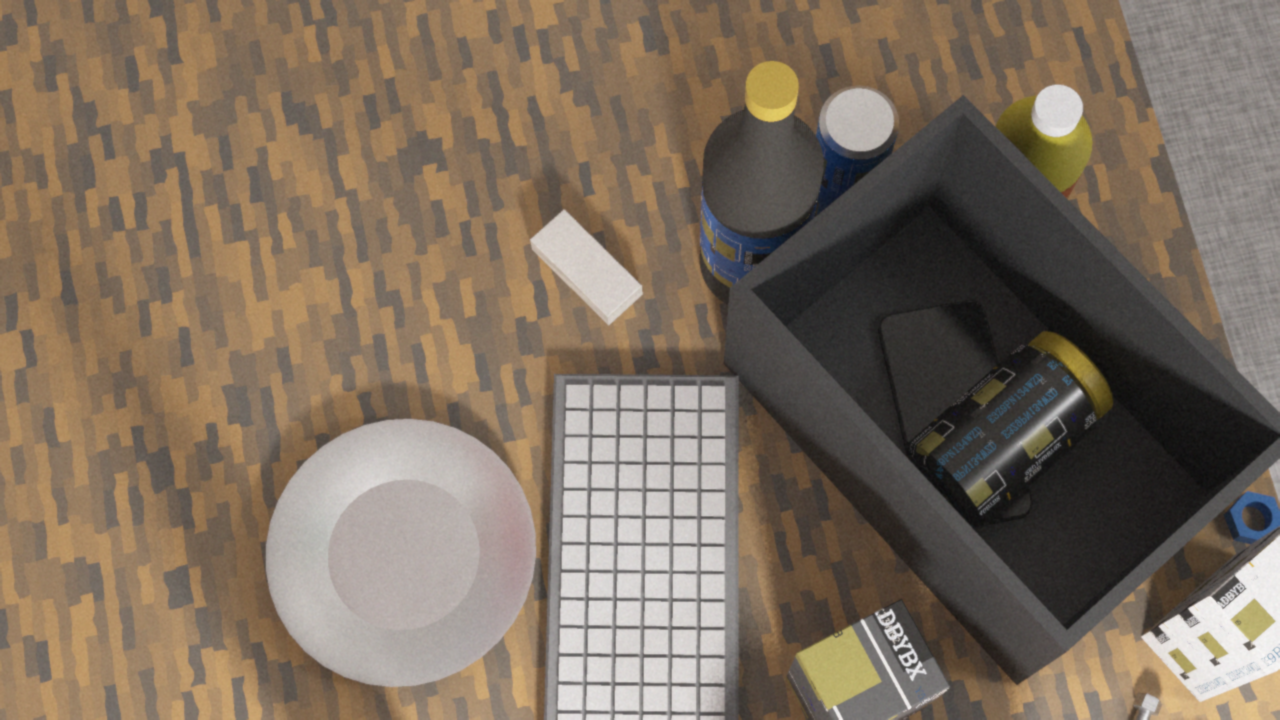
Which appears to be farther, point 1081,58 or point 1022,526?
point 1081,58

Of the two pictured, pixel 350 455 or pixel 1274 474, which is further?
pixel 1274 474

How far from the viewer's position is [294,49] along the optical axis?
1.42 meters

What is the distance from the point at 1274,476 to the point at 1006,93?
0.78m

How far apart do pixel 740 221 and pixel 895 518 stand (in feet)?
0.73

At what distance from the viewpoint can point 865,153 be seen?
1.24 m

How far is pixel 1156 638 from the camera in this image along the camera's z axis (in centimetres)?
125.6

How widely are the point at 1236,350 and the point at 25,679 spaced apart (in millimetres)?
1315

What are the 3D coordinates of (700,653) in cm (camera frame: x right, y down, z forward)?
(4.1, 19.8, 127.1)

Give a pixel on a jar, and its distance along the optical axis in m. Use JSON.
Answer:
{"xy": [1011, 427], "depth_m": 1.235}

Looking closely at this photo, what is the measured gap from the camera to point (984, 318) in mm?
1336

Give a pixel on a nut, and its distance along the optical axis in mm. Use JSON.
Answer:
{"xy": [1258, 503], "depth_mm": 1294}

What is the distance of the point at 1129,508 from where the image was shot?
4.279 ft

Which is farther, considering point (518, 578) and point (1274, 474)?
point (1274, 474)

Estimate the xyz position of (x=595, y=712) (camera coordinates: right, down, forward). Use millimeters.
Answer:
(-30, 236, 1261)

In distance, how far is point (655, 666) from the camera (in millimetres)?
1266

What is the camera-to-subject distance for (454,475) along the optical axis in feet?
4.31

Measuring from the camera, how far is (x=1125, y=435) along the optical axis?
1319 mm

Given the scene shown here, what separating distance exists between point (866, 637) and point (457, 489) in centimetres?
31.9
